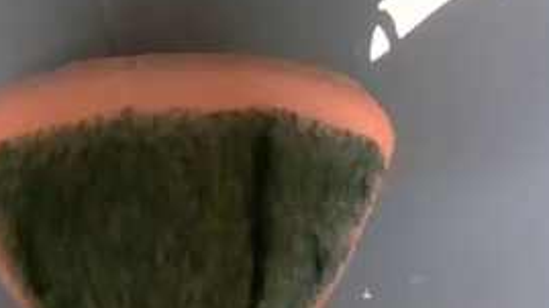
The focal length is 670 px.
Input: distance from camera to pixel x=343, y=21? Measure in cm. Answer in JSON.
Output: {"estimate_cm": 10.9}
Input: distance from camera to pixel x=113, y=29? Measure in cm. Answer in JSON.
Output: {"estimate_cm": 10.9}
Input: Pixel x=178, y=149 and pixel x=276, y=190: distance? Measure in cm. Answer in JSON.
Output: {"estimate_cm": 1.4}
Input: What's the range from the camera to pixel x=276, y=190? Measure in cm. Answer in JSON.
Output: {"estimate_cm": 8.6}
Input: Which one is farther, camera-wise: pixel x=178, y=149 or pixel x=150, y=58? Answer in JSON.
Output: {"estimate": "pixel x=150, y=58"}
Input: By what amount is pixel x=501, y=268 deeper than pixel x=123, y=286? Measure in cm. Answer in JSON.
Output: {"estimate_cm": 3.6}
